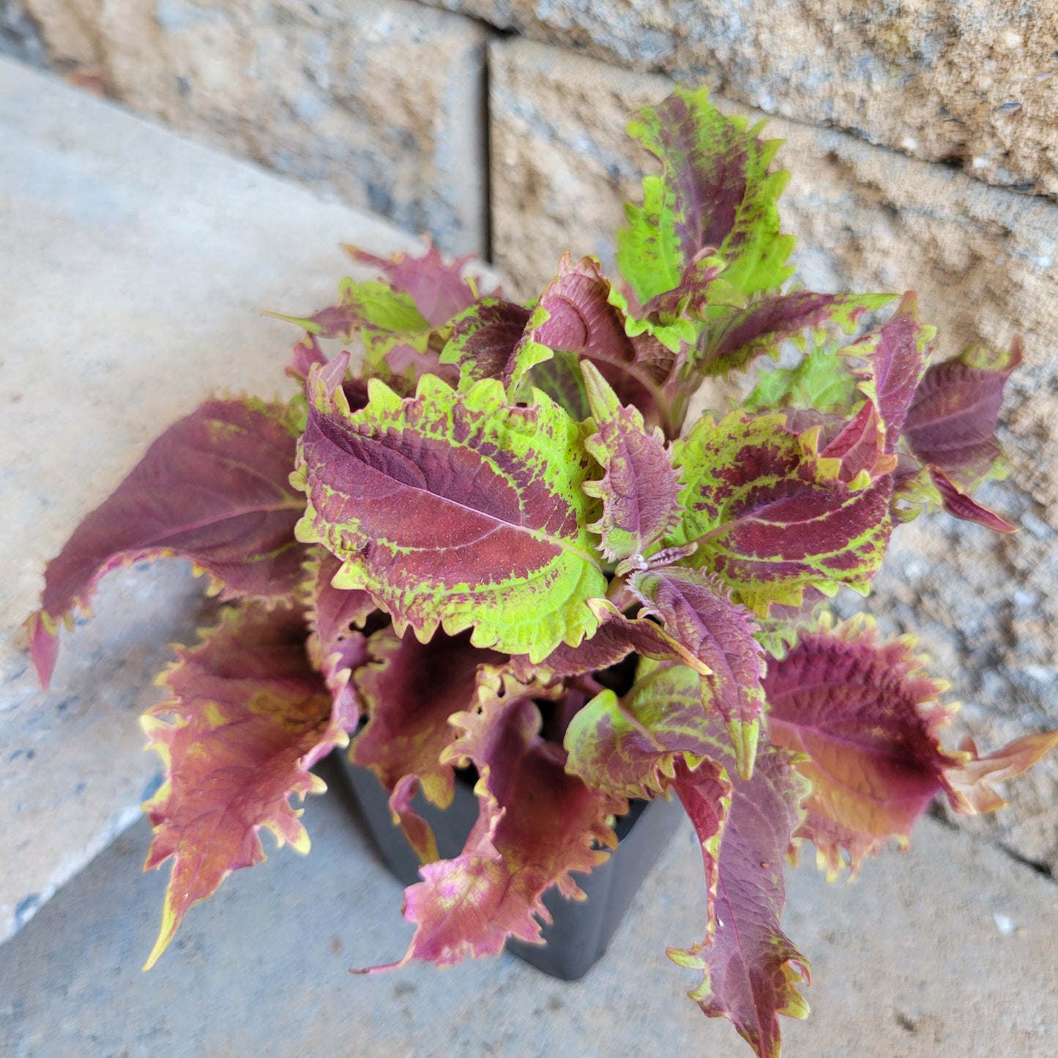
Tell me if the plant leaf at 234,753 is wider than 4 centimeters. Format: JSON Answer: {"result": true}
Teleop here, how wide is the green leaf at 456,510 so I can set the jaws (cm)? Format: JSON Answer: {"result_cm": 7.2}
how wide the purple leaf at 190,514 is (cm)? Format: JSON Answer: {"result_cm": 5.5}
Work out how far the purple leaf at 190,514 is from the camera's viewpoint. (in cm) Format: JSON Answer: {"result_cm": 42.3}
